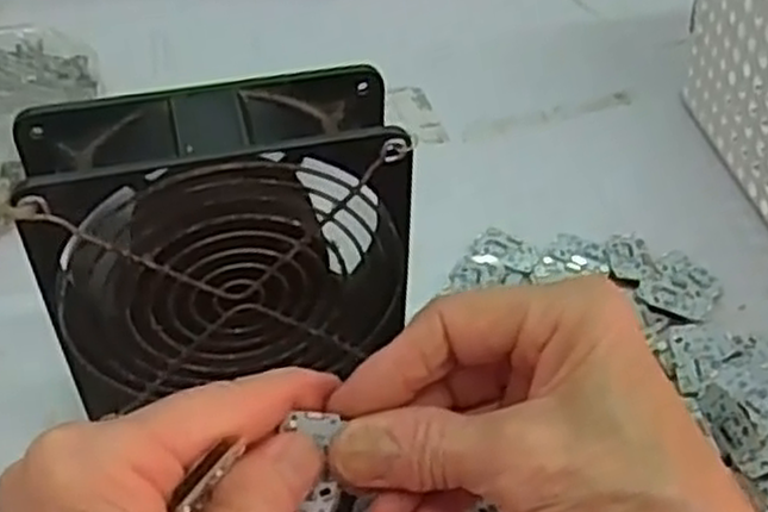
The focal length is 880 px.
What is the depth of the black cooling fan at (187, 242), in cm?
30.7
